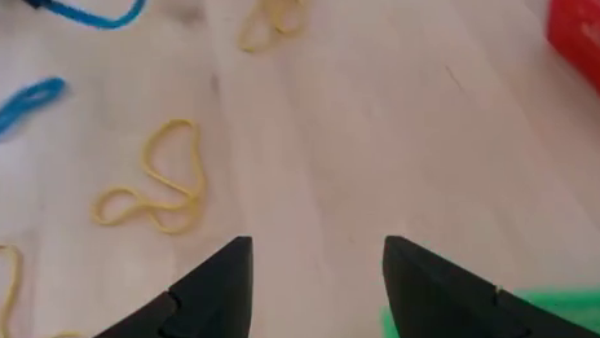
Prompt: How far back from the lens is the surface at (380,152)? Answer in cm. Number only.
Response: 27.5

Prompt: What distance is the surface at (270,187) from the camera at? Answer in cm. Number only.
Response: 27.3

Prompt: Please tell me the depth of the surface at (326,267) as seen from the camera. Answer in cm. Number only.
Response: 24.1

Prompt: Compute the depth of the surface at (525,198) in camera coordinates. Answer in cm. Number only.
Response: 24.5

